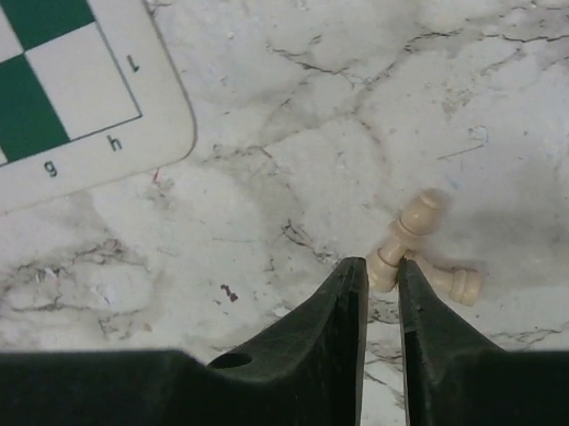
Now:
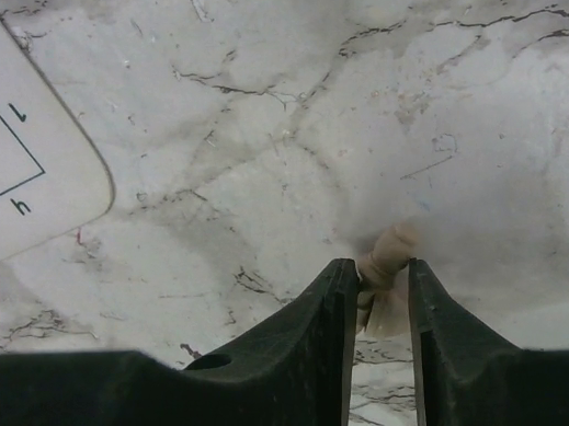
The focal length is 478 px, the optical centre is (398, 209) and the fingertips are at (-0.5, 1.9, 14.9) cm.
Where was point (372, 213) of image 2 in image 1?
[408, 185]
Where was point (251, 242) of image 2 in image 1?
[301, 198]
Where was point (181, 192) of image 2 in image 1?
[252, 147]
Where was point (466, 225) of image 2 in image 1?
[486, 206]
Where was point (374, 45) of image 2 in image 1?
[434, 46]
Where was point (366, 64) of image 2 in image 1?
[425, 60]
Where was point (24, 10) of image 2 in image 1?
out of view
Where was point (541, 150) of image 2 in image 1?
[556, 149]
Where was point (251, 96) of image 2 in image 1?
[326, 75]
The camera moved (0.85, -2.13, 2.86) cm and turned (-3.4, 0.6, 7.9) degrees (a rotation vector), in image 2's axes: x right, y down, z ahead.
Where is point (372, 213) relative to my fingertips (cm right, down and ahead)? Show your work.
Match in image 1: (408, 185)
Lens distortion: small
Corrected for the turn = (408, 185) rotated by (3.4, -0.6, -7.9) degrees = (398, 156)
Parallax in y = 156 − 213 = -57 px
Pixels from centre = 156 − 209 = -53 px
Depth = (focal length × move down − pixels from centre × move ahead) / parallax = (478 × (-2.13) − (-53) × 2.86) / (-57) = (-1018.14 − (-151.58)) / (-57) = -866.56 / (-57) = 15.2 cm
Right of the camera = (x − centre x) × depth / focal length = (372 − 398) × 15.2 / 478 = -0.8 cm
Down from the camera = (y − centre y) × depth / focal length = (213 − 209) × 15.2 / 478 = 0.1 cm
From the fingertips = (right, down, depth) − fingertips = (-0.8, 0.1, 15.2) − (-0.5, 1.9, 14.9) = (-0.3, -1.8, 0.3) cm
Would the fingertips close on that exact spot? no
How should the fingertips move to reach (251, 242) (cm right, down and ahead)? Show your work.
Match in image 1: (301, 198)
Lens distortion: small
Corrected for the turn = (301, 198) rotated by (3.4, -0.6, -7.9) degrees = (293, 183)
Parallax in y = 183 − 242 = -59 px
Pixels from centre = 183 − 209 = -26 px
Depth = (focal length × move down − pixels from centre × move ahead) / parallax = (478 × (-2.13) − (-26) × 2.86) / (-59) = (-1018.14 − (-74.36)) / (-59) = -943.78 / (-59) = 16.0 cm
Right of the camera = (x − centre x) × depth / focal length = (251 − 398) × 16.0 / 478 = -4.9 cm
Down from the camera = (y − centre y) × depth / focal length = (242 − 209) × 16.0 / 478 = 1.1 cm
From the fingertips = (right, down, depth) − fingertips = (-4.9, 1.1, 16.0) − (-0.5, 1.9, 14.9) = (-4.4, -0.8, 1.1) cm
Would the fingertips close on that exact spot? maybe
